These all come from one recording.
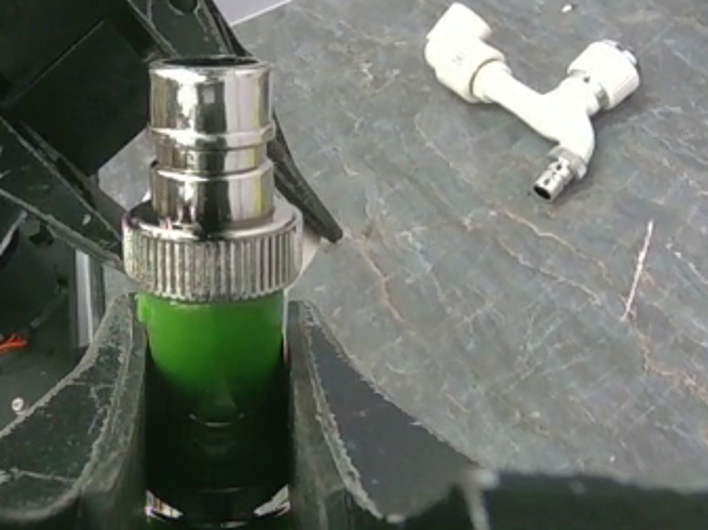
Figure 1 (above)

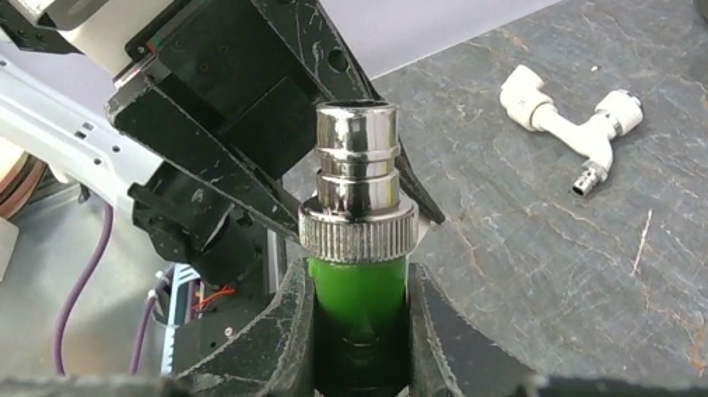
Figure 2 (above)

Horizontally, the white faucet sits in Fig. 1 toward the right.
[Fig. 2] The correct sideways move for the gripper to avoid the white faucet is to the left.
